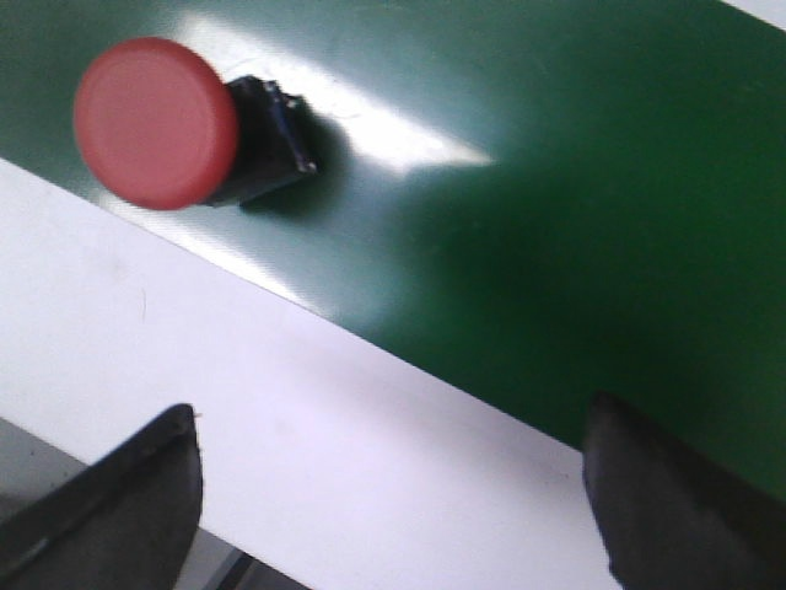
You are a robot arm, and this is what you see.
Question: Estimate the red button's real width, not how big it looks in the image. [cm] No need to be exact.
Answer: 4 cm.

